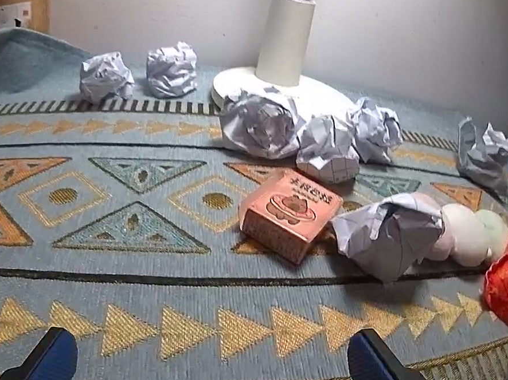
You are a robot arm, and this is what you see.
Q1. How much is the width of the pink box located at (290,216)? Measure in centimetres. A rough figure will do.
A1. About 5 centimetres.

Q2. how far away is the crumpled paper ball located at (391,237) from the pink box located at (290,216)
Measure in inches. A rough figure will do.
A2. About 2 inches.

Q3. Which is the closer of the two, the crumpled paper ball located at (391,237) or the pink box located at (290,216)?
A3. The crumpled paper ball.

